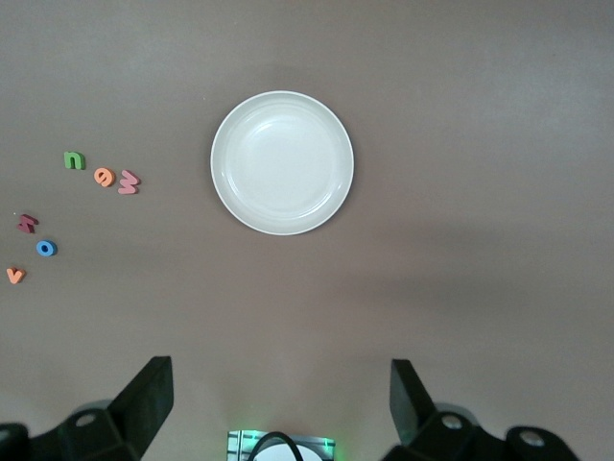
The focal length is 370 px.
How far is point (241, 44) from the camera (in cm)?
49.4
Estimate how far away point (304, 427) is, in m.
0.67
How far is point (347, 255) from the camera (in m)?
0.58
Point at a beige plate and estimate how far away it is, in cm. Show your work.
Pixel: (282, 162)
Edge pixels: (210, 163), (354, 163)
Apparent size = 354 - 210 = 144 px
True size ≈ 20.0 cm
Depth = focal length · true size / apparent size = 370 · 20.0 / 144 = 51.4 cm
